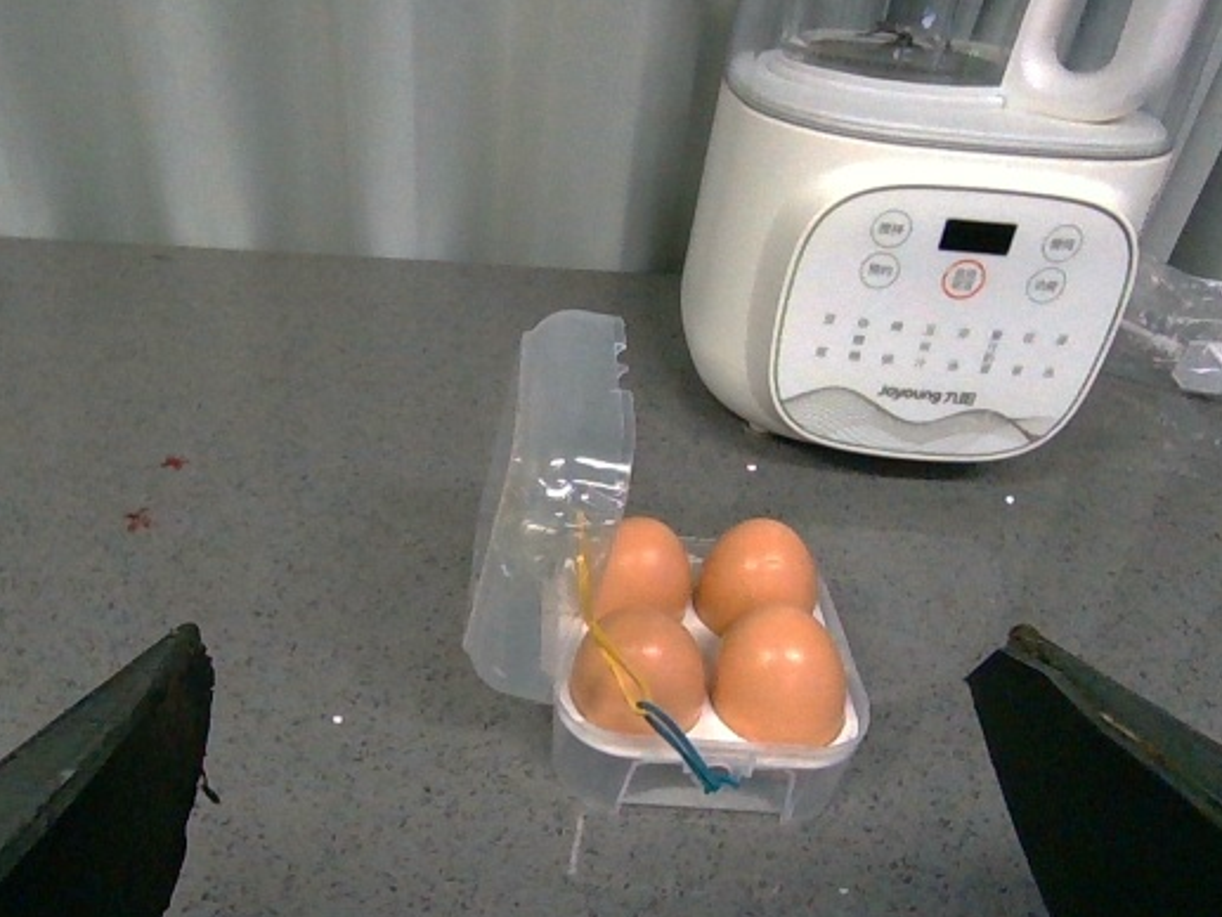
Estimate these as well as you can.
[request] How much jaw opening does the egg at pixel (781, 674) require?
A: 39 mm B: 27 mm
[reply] A
